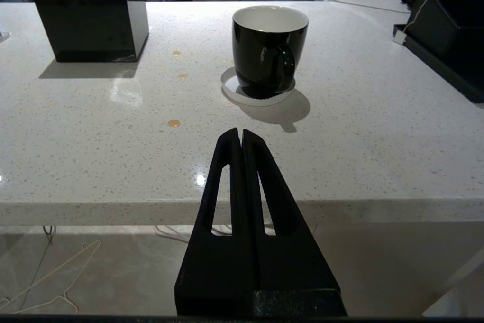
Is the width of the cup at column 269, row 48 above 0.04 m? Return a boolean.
true

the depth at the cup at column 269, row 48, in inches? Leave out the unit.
13.6

